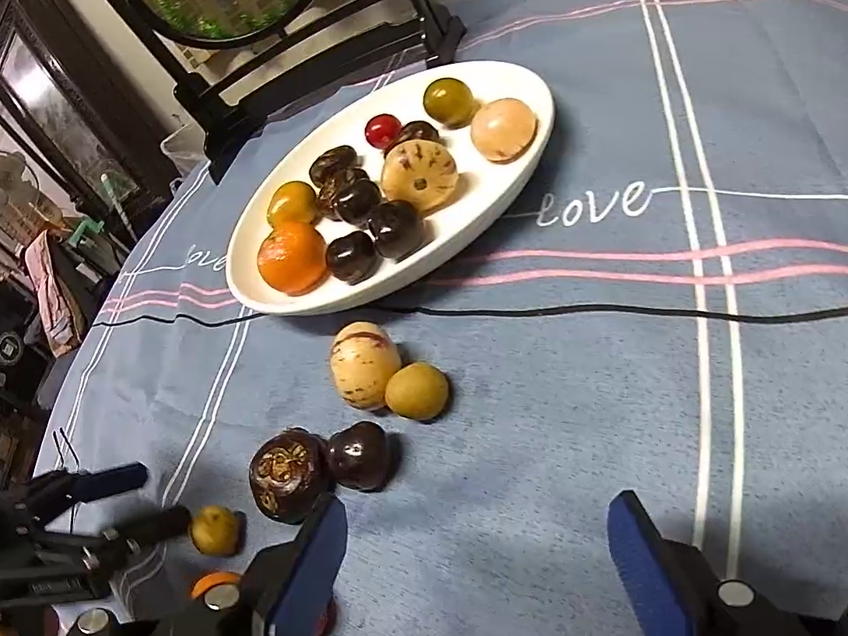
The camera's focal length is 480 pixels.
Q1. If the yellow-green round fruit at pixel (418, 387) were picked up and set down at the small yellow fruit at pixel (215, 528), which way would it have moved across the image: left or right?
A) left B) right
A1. A

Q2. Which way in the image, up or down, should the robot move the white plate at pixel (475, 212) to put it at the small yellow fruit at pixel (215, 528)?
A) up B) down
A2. B

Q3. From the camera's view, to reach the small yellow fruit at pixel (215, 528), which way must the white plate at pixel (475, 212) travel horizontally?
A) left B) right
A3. A

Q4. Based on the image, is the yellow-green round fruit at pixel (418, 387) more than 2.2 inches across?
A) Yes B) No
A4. B

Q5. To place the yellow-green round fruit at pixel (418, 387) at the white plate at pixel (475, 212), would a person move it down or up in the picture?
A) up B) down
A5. A

